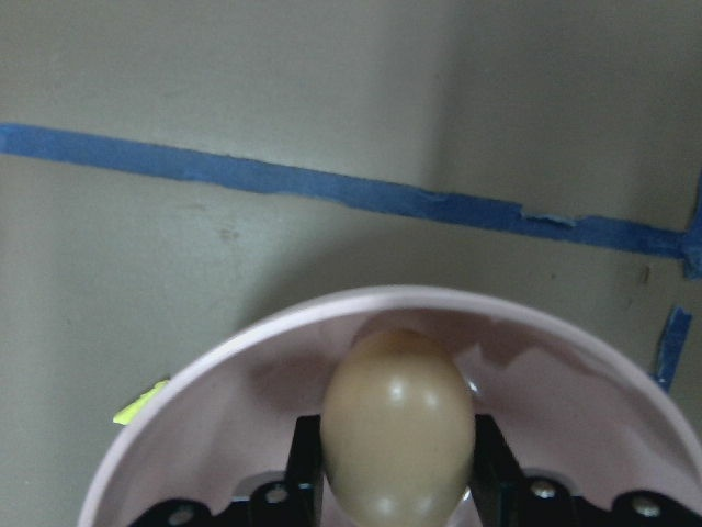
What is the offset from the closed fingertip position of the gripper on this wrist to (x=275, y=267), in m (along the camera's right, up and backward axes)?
(-0.038, 0.057, -0.008)

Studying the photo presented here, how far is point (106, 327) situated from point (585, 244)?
0.163 m

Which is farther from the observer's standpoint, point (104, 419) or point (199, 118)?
point (104, 419)

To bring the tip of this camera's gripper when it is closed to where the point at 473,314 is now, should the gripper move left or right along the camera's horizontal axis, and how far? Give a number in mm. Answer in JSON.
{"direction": "right", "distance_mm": 21}

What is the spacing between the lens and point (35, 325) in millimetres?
171

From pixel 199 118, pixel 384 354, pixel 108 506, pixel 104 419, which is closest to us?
pixel 108 506

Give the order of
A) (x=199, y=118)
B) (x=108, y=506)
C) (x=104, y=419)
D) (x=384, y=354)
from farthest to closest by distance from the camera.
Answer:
(x=104, y=419) → (x=199, y=118) → (x=384, y=354) → (x=108, y=506)

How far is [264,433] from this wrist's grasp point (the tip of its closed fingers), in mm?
41

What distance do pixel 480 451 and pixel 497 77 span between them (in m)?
0.111

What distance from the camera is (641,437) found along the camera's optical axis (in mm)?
105

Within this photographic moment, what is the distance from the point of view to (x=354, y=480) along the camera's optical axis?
0.418 feet

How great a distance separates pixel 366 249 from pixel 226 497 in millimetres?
88

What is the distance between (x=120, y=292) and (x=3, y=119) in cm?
6.4

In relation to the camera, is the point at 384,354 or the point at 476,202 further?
the point at 476,202

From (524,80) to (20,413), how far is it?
20.3 centimetres

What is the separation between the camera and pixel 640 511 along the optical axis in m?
0.103

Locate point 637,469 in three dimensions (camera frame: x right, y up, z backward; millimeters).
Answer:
(59, -42, -105)

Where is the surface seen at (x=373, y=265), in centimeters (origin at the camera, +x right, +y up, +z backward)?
(0.7, 0.0, -16.9)

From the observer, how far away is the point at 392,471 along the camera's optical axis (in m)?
0.126

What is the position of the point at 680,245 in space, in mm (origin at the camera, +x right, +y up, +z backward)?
(111, 7, -172)

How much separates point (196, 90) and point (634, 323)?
0.165 m

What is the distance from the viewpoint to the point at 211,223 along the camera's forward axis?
16.5 centimetres

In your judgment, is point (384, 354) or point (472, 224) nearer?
point (384, 354)

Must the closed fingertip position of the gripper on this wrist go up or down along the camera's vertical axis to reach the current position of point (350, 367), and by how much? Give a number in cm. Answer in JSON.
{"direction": "up", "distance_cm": 3.1}

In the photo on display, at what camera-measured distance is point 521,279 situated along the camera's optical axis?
0.172m

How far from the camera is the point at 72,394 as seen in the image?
0.580 ft

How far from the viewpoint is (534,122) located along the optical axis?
16.2cm
